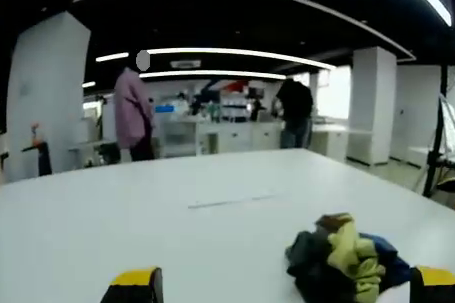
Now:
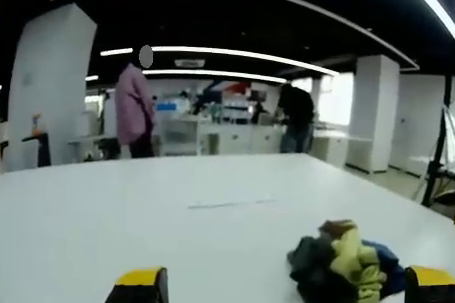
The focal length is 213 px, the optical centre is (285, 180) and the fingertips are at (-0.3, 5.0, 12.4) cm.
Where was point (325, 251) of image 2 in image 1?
[321, 245]
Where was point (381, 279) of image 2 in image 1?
[380, 272]
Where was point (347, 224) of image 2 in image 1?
[344, 217]
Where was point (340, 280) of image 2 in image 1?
[338, 274]
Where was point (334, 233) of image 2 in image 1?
[330, 227]
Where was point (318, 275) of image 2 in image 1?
[315, 270]
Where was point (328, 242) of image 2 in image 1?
[324, 236]
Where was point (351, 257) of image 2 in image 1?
[348, 250]
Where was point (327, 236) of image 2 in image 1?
[323, 230]
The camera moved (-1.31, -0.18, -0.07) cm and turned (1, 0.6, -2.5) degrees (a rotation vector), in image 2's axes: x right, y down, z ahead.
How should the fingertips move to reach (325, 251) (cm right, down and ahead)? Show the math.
Same point in image 1: (321, 245)
Lens distortion: small
Without the rotation = (321, 245) rotated by (-1, -0.6, 2.5) degrees = (316, 250)
Disparity in x = 316 − 325 = -9 px, too small to triangulate
Depth by eye ≈ 29.4 cm
Right of the camera ≈ 5.8 cm
Down from the camera ≈ 10.4 cm
From the fingertips = (right, down, depth) − fingertips = (5.8, 10.4, 29.4) − (-0.3, 5.0, 12.4) = (6.1, 5.4, 17.0) cm
Would closing now pinch that exact spot? no
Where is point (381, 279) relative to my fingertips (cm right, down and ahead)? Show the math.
Same point in image 1: (380, 272)
Lens distortion: too large to triangulate
Depth by eye ≈ 27.5 cm
Right of the camera ≈ 14.7 cm
Down from the camera ≈ 15.2 cm
From the fingertips = (right, down, depth) − fingertips = (14.7, 15.2, 27.5) − (-0.3, 5.0, 12.4) = (15.0, 10.2, 15.1) cm
Would closing now pinch that exact spot? no
